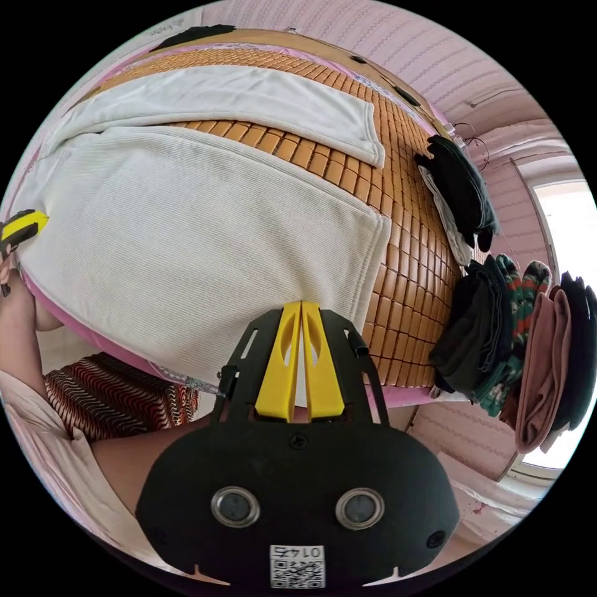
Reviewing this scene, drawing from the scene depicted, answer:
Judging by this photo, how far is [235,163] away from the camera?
0.145 metres

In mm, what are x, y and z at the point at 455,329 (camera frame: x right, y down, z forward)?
(287, 46, 241)

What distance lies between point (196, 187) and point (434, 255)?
375mm

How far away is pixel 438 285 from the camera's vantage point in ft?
0.848

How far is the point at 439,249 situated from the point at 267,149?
341 millimetres

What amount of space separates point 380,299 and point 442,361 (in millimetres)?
172

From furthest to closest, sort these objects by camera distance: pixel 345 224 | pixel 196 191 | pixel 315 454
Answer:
1. pixel 345 224
2. pixel 196 191
3. pixel 315 454

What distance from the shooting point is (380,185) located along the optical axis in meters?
0.221

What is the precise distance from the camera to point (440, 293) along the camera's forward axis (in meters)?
0.262

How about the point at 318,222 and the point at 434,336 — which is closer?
the point at 318,222

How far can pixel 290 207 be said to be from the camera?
0.551 feet

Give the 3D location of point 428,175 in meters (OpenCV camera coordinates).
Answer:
(0.284, -0.283, 0.252)

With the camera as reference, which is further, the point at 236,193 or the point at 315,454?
the point at 236,193

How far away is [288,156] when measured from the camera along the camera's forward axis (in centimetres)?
17.5

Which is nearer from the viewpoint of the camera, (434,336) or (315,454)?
(315,454)

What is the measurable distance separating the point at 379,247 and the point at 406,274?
0.073 meters

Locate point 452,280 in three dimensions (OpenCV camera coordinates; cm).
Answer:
(32.4, -5.3, 28.1)

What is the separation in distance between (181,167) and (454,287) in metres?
0.499

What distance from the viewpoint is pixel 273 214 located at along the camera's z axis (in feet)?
0.526

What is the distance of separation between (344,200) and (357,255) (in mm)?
70

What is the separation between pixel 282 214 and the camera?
0.163m

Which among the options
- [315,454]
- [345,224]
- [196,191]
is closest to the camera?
[315,454]

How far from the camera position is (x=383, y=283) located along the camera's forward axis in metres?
0.220
